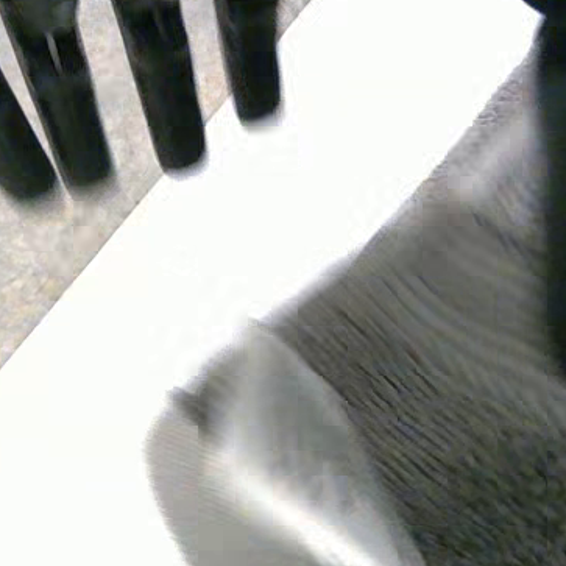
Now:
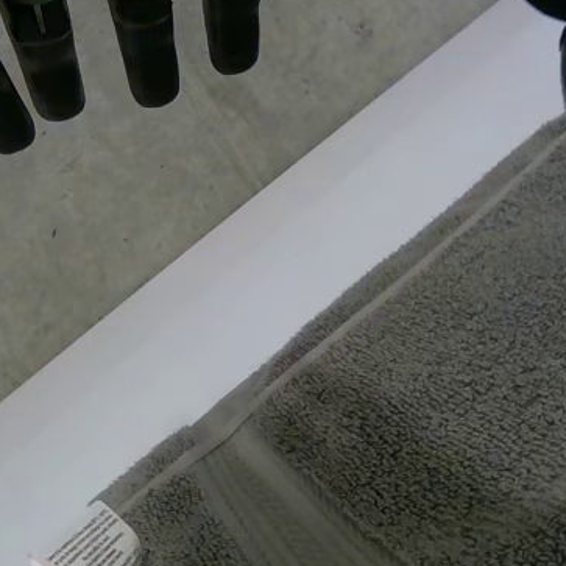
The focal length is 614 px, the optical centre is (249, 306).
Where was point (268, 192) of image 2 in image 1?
[317, 5]
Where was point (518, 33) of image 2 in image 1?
out of view
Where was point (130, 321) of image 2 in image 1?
[178, 193]
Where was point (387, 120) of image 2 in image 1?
out of view
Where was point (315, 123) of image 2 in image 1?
out of view
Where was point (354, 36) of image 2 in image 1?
out of view
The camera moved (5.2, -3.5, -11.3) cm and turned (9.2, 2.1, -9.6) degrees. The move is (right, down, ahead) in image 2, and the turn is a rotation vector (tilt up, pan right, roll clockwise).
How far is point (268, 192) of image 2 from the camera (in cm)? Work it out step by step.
Match in image 1: (317, 5)
Lens distortion: small
Without the rotation = (317, 5) rotated by (-9.2, -2.1, 9.6) degrees = (329, 132)
Disparity in x = 329 - 268 = 61 px
Pixels from centre = 329 - 249 = 80 px
Depth = (focal length * move right - pixels from centre * move ahead) / disparity = (614 * 5.2 - 80 * (-11.3)) / 61 = (3192.8 - (-904)) / 61 = 4096.8 / 61 = 67.2 cm
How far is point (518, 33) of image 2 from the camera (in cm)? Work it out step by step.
Match in image 1: out of view, so can't triangulate
Estimated depth ≈ 60.4 cm
